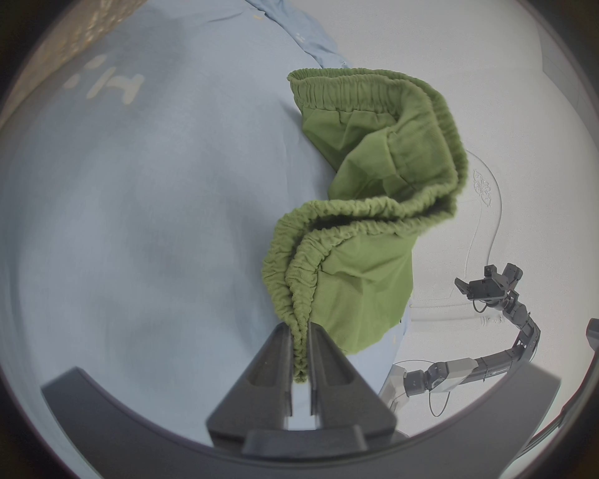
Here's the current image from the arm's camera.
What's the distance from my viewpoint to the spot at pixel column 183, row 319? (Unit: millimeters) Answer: approx. 58 mm
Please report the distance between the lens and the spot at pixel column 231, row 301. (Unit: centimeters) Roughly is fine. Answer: approx. 8 cm
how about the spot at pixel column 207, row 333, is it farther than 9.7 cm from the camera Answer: no
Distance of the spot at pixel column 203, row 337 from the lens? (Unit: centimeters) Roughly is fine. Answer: approx. 6 cm
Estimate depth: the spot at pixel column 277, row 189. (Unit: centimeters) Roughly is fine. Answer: approx. 12 cm
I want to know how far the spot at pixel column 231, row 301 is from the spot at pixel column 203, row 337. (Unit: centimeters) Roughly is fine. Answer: approx. 2 cm
